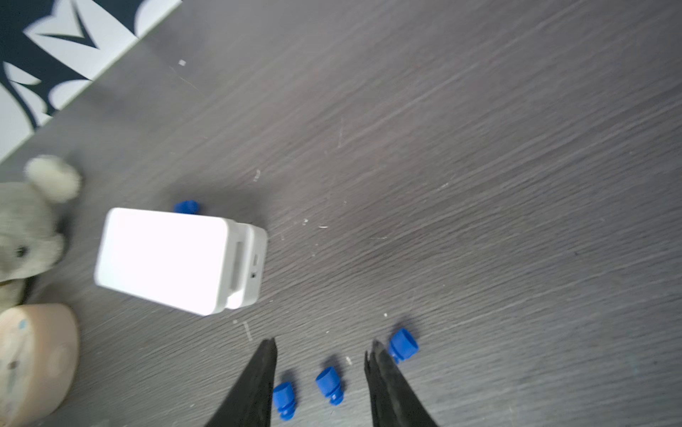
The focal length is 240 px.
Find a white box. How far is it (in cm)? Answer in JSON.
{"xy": [185, 261], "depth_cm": 18.4}
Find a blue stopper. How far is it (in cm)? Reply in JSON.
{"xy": [328, 380], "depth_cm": 17.3}
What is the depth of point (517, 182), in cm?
16.4
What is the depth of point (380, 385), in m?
0.078
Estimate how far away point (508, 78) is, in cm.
17.8
